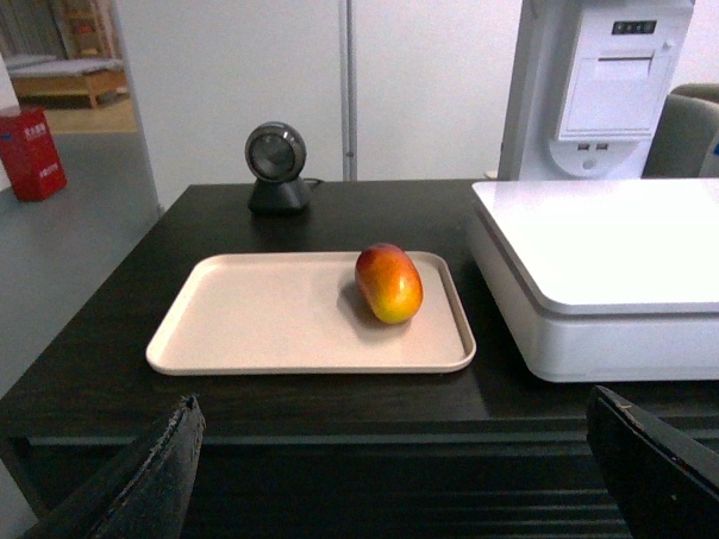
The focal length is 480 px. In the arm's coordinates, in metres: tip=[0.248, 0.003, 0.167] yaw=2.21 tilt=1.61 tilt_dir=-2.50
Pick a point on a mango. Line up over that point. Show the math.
Mango: pixel (388, 284)
Spot straight below the gripper: below the image
Offset right in the image ≈ 0.029 m
Offset up in the image ≈ 0.335 m
Image right, in the arm's axes = (cos(yaw), sin(yaw)) = (cos(2.21), sin(2.21)) = (-0.597, 0.803)
Image up, in the arm's axes = (-sin(yaw), cos(yaw)) = (-0.803, -0.597)
Move = offset right · image right + offset up · image up = 0.029 · (-0.597, 0.803) + 0.335 · (-0.803, -0.597) = (-0.286, -0.177) m
Target = tip + move = (0.248, 0.003) + (-0.286, -0.177) = (-0.038, -0.174) m
Length of the move = √((-0.286)² + (-0.177)²) = 0.336 m
Lined up to begin with (within 0.02 m)? 0.336 ≥ 0.02, so no
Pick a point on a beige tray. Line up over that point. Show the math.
Beige tray: pixel (256, 323)
Spot straight below the gripper: below the image
Offset right in the image ≈ -0.104 m
Offset up in the image ≈ 0.343 m
Image right, in the arm's axes = (cos(yaw), sin(yaw)) = (cos(2.21), sin(2.21)) = (-0.597, 0.803)
Image up, in the arm's axes = (-sin(yaw), cos(yaw)) = (-0.803, -0.597)
Move = offset right · image right + offset up · image up = -0.104 · (-0.597, 0.803) + 0.343 · (-0.803, -0.597) = (-0.213, -0.288) m
Target = tip + move = (0.248, 0.003) + (-0.213, -0.288) = (0.035, -0.285) m
Length of the move = √((-0.213)² + (-0.288)²) = 0.358 m
Lined up to begin with (within 0.02 m)? 0.358 ≥ 0.02, so no
